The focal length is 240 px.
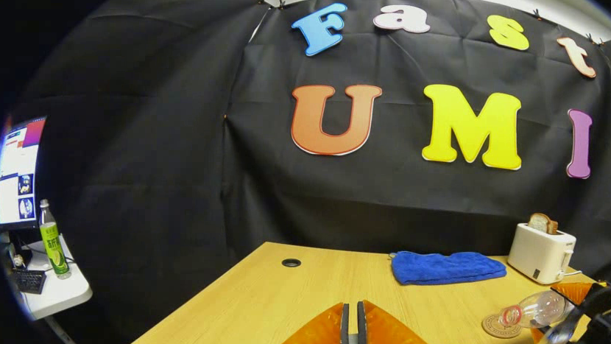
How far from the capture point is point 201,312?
12.65 inches

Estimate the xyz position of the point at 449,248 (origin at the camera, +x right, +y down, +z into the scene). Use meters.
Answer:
(0.459, 0.272, 0.616)

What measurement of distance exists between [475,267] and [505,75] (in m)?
0.777

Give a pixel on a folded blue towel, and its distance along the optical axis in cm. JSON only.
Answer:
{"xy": [447, 267], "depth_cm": 49.2}

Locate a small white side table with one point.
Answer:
(59, 292)

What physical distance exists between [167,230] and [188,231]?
8.5 centimetres

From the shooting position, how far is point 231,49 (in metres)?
0.867

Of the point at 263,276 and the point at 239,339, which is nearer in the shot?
the point at 239,339

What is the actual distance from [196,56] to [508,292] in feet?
4.247

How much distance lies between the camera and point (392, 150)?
2.340ft

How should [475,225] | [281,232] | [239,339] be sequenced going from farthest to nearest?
1. [281,232]
2. [475,225]
3. [239,339]

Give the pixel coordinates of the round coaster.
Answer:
[499,327]

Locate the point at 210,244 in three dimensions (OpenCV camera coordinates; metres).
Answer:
(-0.362, 0.284, 0.787)

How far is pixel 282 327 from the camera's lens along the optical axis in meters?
0.310

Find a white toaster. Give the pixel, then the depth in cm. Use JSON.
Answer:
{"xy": [541, 251], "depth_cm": 35.2}

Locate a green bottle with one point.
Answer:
(54, 239)

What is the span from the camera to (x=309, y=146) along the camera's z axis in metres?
0.805

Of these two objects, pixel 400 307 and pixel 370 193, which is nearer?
pixel 400 307

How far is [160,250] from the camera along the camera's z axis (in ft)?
2.029

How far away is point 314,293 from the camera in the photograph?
43.7 centimetres

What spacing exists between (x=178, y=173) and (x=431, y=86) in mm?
901

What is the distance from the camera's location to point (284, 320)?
33.1cm
